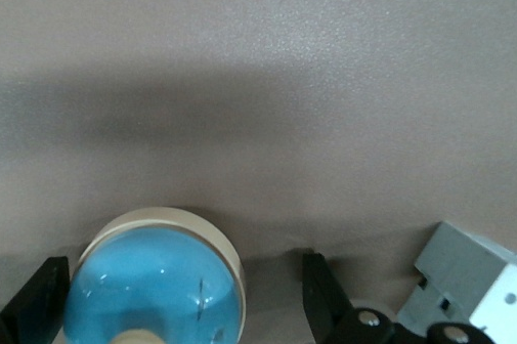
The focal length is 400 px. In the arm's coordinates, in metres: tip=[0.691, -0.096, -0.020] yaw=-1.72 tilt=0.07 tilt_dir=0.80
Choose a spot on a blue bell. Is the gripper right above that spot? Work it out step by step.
Blue bell: pixel (155, 280)
Going straight down, the gripper lands at: (186, 262)
Offset right in the picture ≈ -0.003 m
Offset up in the picture ≈ 0.016 m, ignoring height (the point only appears below the landing spot because of the viewpoint)
Picture right, in the arm's axes = (cos(yaw), sin(yaw)) = (cos(-1.72), sin(-1.72)) = (-0.149, -0.989)
Picture up, in the arm's axes = (-sin(yaw), cos(yaw)) = (0.989, -0.149)
Move = offset right × picture right + offset up × picture up = -0.003 × (-0.149, -0.989) + 0.016 × (0.989, -0.149) = (0.016, 0.001) m
Goal = tip + move = (0.691, -0.096) + (0.016, 0.001) = (0.707, -0.095) m
Length of the move = √(0.016² + 0.001²) = 0.016 m
Lined up (within 0.02 m)? 0.016 < 0.02, so yes
